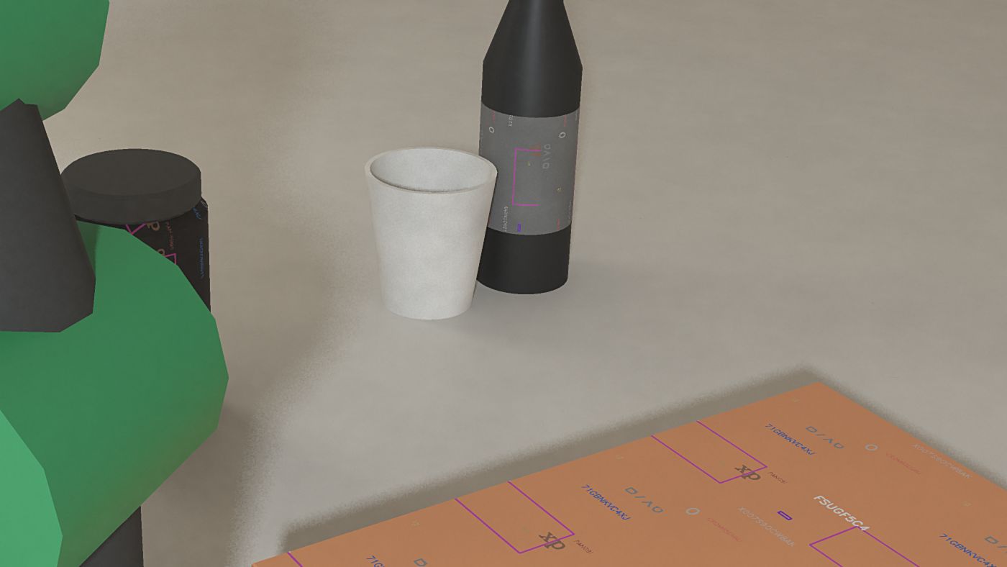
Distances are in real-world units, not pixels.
The straight-line distance between the spot at pixel <283, 177> and the spot at pixel <578, 196> is 8.3 inches.
Comparing the spot at pixel <578, 196> and the cup at <429, 227>, the more distant object is the spot at pixel <578, 196>.
For the spot at pixel <645, 360> versus the spot at pixel <698, 429>, the deeper object is the spot at pixel <645, 360>.
